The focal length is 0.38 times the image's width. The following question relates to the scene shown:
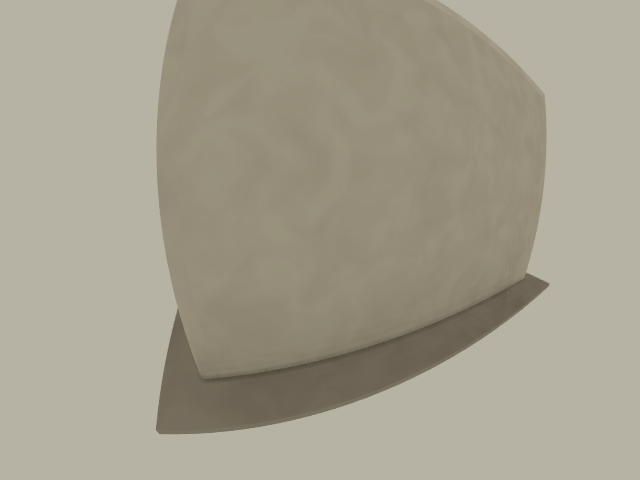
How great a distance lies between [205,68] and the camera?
829mm

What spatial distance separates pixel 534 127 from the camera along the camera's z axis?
1909mm

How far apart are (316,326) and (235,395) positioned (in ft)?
2.274

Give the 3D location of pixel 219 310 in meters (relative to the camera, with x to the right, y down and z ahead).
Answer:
(-0.549, 0.385, 1.203)

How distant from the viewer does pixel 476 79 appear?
1.386 metres

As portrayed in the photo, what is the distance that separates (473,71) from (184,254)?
95.64 inches

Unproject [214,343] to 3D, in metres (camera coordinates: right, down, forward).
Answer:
(-0.625, 0.613, 1.247)

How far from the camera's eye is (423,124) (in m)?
1.324

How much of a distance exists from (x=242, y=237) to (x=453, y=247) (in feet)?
5.197

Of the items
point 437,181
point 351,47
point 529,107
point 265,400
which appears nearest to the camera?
point 351,47

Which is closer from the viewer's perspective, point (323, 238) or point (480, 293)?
point (323, 238)

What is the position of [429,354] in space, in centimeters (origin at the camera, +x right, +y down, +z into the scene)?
(84.2, 88.1, 158.2)

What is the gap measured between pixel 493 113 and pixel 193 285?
2622 mm

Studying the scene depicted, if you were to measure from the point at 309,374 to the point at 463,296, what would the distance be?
163.7 centimetres

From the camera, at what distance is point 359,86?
1.114m

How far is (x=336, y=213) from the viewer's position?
128.8 cm

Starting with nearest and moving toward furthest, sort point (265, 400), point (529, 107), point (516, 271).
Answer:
point (265, 400) → point (529, 107) → point (516, 271)

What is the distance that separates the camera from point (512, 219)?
2.081 meters

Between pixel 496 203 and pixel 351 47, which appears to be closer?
pixel 351 47

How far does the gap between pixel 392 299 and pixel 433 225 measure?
606 millimetres

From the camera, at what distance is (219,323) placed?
4.016ft

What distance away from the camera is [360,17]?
0.971 metres
